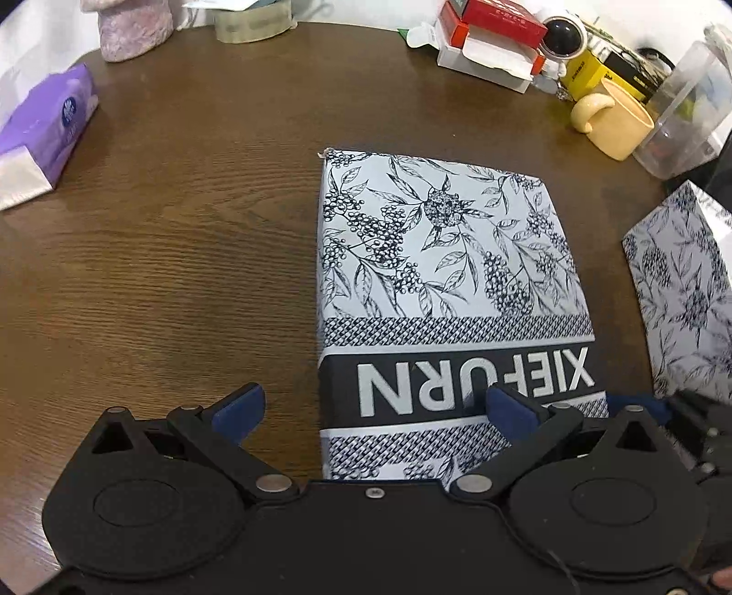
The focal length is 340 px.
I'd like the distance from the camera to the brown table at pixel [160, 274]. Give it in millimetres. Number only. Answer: 162
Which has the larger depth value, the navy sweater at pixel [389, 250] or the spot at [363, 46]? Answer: not in the image
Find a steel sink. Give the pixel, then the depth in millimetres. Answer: not visible
